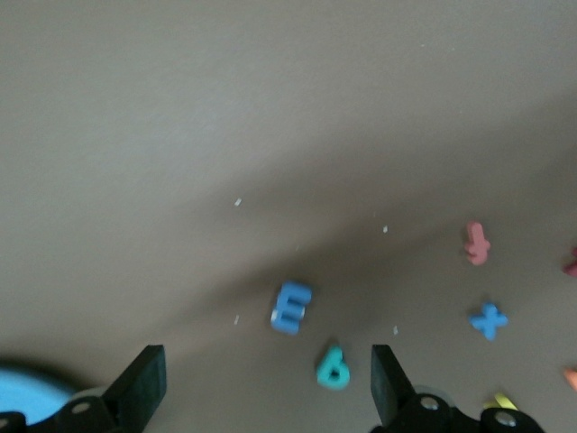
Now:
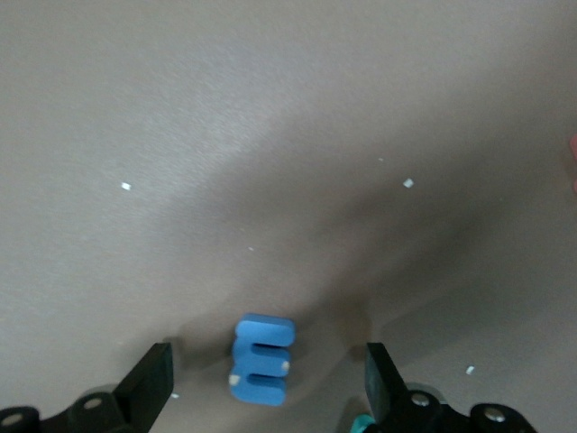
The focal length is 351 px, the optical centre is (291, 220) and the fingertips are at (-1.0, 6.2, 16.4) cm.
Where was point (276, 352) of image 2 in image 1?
[299, 306]
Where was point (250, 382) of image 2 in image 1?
[282, 319]
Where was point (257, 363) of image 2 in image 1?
[288, 309]
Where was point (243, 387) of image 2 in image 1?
[277, 322]
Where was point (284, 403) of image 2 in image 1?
[296, 334]
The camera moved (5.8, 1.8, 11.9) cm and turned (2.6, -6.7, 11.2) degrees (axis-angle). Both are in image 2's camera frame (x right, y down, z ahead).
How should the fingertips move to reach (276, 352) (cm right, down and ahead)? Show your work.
Match in image 1: (299, 306)
Lens distortion: small
Without the rotation = (299, 306) rotated by (-2.6, 6.7, -11.2) degrees = (359, 317)
Shift in x = 359 - 276 = 83 px
Pixels from centre = 359 - 291 = 68 px
Depth = (focal length · move right - pixels from centre · move ahead) / shift = (351 · 5.8 - 68 · 11.9) / 83 = (2035.8 - 809.2) / 83 = 1226.6 / 83 = 14.8 cm
Right of the camera = (x - centre x) · depth / focal length = (276 - 291) · 14.8 / 351 = -0.6 cm
Down from the camera = (y - centre y) · depth / focal length = (352 - 220) · 14.8 / 351 = 5.6 cm
Offset = (right, down, depth) - fingertips = (-0.6, 5.6, 14.8) - (-1.0, 6.2, 16.4) = (0.4, -0.6, -1.6) cm
Between the fingers? yes
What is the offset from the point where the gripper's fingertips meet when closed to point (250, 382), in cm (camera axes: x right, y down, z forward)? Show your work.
Match in image 1: (282, 319)
Lens distortion: small
Without the rotation = (282, 319) rotated by (-2.6, 6.7, -11.2) degrees = (344, 333)
Shift in x = 344 - 250 = 94 px
Pixels from centre = 344 - 291 = 53 px
Depth = (focal length · move right - pixels from centre · move ahead) / shift = (351 · 5.8 - 53 · 11.9) / 94 = (2035.8 - 630.7) / 94 = 1405.1 / 94 = 14.9 cm
Right of the camera = (x - centre x) · depth / focal length = (250 - 291) · 14.9 / 351 = -1.7 cm
Down from the camera = (y - centre y) · depth / focal length = (382 - 220) · 14.9 / 351 = 6.9 cm
Offset = (right, down, depth) - fingertips = (-1.7, 6.9, 14.9) - (-1.0, 6.2, 16.4) = (-0.7, 0.7, -1.5) cm
Between the fingers? yes
